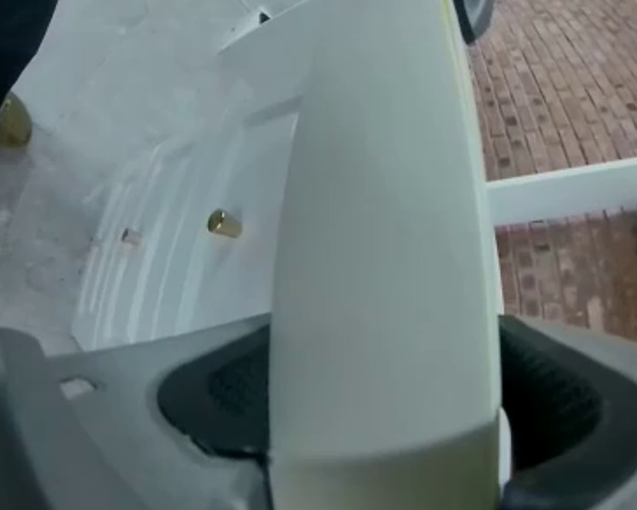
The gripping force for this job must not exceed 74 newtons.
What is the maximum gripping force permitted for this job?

The maximum permitted gripping force is 74 newtons.

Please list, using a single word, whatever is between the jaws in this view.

Panel

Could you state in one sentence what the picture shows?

The picture shows a close view of a gripper around a pale panel, with a whitish ribbed surface and brass-coloured pieces on one side and brickwork on the other.

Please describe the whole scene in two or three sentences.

A gripper with dark pads holds a long, pale panel that runs up through the middle of the view. To the left is a whitish, ribbed surface with shiny brass-coloured cylindrical pieces, beside a mottled grey area. To the right is a reddish-brown brick-patterned surface crossed by a white strip.

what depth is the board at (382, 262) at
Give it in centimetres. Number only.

9

